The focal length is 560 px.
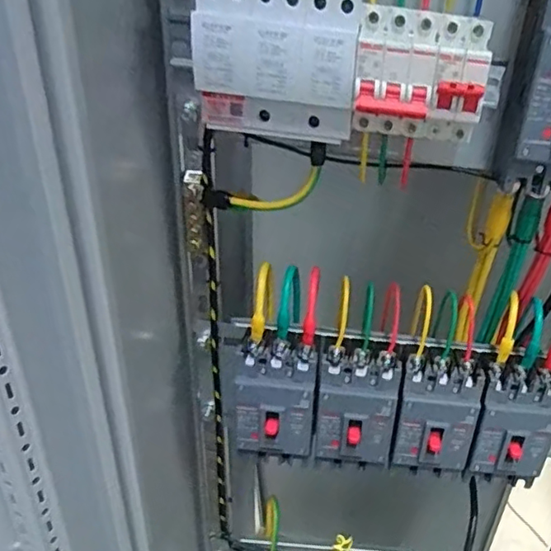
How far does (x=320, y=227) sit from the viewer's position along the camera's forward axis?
74.3cm

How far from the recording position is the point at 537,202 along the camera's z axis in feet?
1.492

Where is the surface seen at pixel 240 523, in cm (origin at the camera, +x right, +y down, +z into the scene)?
(-5.5, 41.4, 87.6)

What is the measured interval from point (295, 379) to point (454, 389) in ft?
0.494

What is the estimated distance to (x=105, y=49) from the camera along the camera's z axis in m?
0.473

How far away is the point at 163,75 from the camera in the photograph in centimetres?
50.7

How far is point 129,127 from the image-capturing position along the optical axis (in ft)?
1.664

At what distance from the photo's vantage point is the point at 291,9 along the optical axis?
418 millimetres

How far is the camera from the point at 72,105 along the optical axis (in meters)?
0.315

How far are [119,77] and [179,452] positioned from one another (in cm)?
37.4

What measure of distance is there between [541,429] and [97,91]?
1.527 ft

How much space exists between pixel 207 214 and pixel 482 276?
0.256 m

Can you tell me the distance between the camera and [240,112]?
0.448 meters

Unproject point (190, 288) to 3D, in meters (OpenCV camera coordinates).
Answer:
(-0.075, 0.021, 0.566)

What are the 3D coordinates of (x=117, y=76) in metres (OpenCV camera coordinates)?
(-0.111, -0.139, 0.488)

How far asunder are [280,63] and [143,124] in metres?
0.147

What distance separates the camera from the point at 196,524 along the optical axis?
68.1cm
